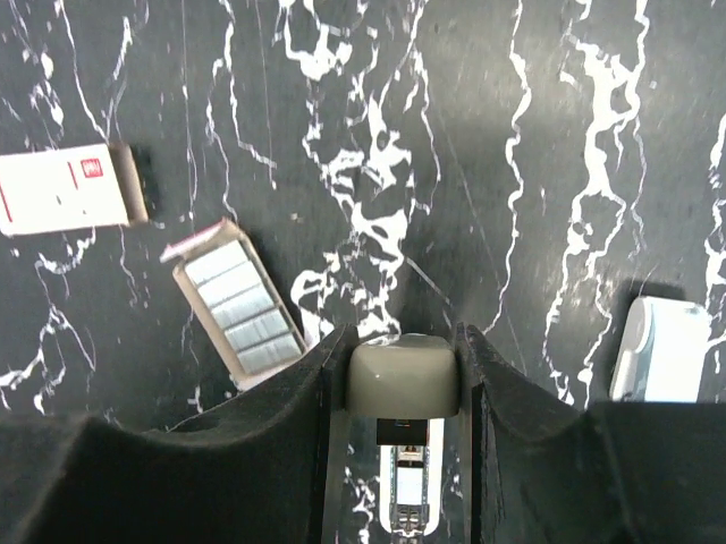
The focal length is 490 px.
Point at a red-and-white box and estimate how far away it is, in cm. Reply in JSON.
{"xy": [60, 189], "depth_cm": 23.4}
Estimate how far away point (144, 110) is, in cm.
23.5
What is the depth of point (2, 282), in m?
0.270
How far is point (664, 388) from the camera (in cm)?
20.8
